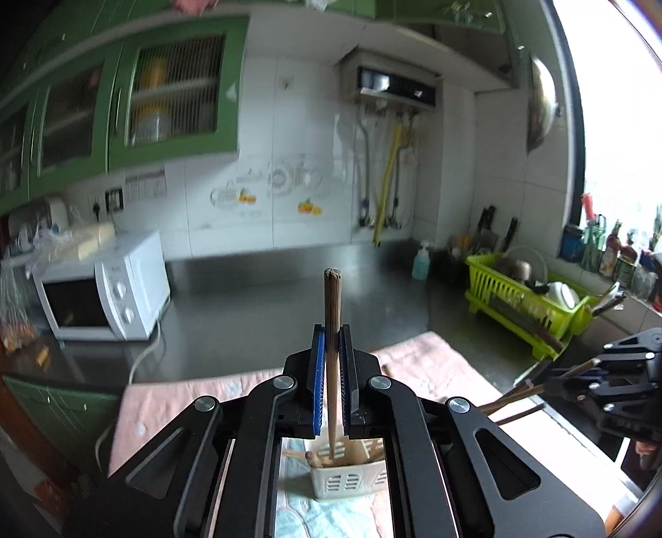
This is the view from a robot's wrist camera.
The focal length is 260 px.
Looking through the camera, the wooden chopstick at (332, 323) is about 11.5 centimetres away.
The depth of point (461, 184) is 99.7 centimetres.
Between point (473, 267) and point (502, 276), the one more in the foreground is point (502, 276).
